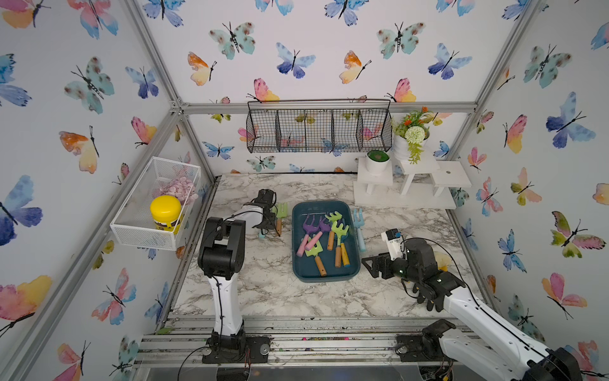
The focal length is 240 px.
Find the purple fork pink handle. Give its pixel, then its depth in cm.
(308, 229), 103.4 cm
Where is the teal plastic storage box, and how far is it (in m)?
(306, 269), 0.916 m
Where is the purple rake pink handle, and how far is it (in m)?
(324, 226), 1.039 m
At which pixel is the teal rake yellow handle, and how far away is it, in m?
(345, 260), 0.928 m
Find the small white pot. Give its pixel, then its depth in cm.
(377, 160), 97.4 cm
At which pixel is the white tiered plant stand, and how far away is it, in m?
(407, 185), 1.093 m
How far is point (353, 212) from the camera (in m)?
1.09
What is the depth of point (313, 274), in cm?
90.1
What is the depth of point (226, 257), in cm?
55.5
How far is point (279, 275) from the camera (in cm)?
91.0
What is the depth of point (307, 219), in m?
1.07
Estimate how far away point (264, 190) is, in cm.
87.4
